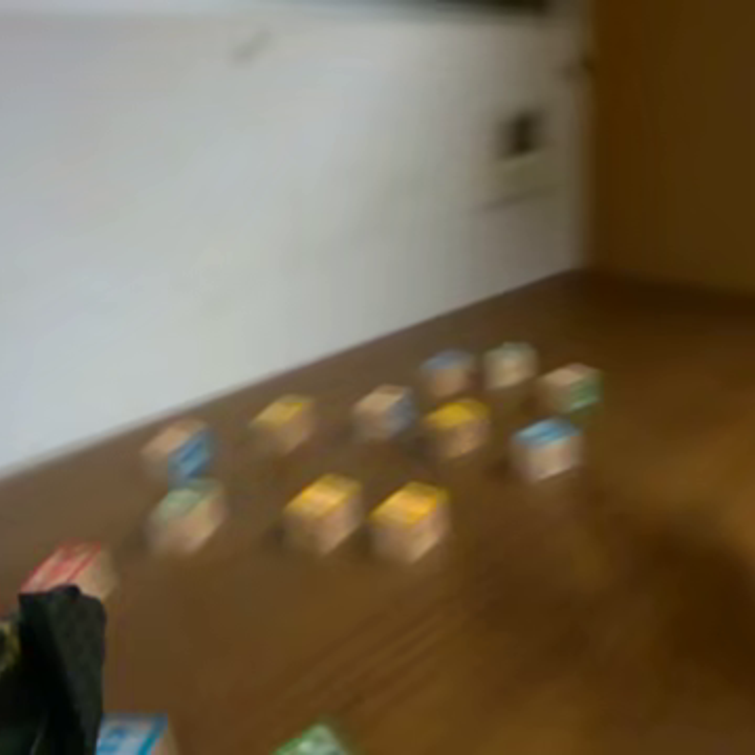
Prompt: What's the straight-line gap from fingertip to the wooden cube located at 326,506? No need to be exact.
Response: Looks like 0.37 meters.

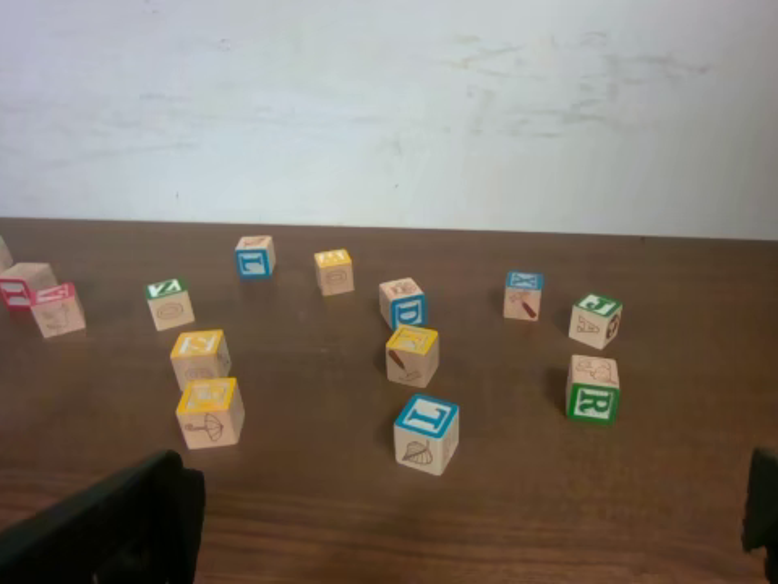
Prompt: What's the straight-line gap from fingertip to the wooden cube located at 211,411? No need to be exact.
Response: Looks like 0.26 meters.

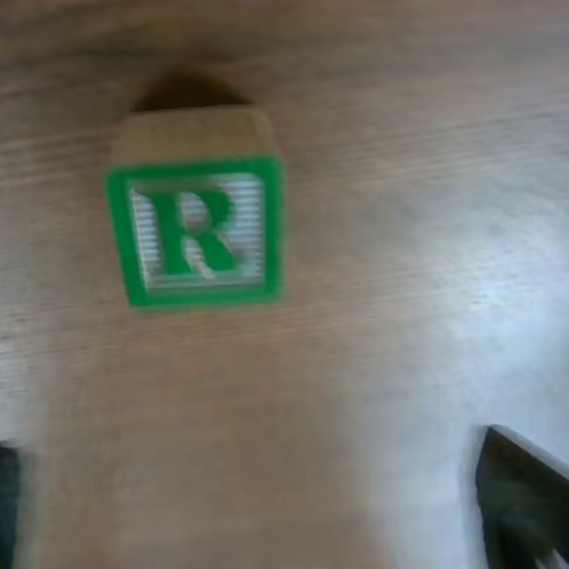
Prompt: What's the straight-line gap from fingertip to the green-faced cube? No need to be exact.
Response: Looks like 0.05 meters.

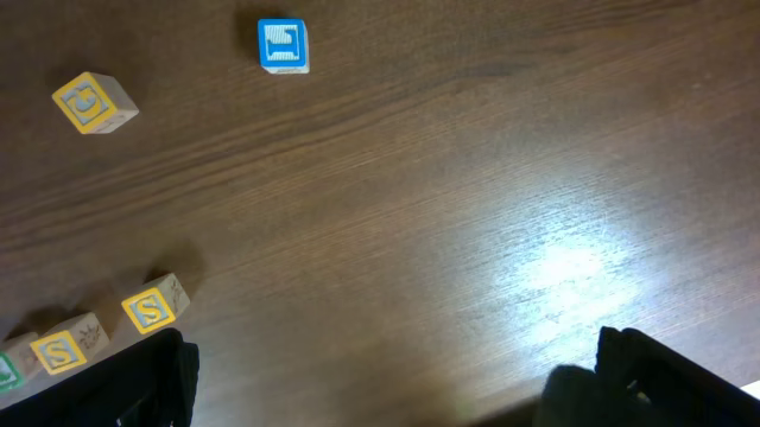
Prompt: What's the straight-line gap from fingertip to the wooden cube located at 157,306? No need to be exact.
Response: Looks like 0.26 meters.

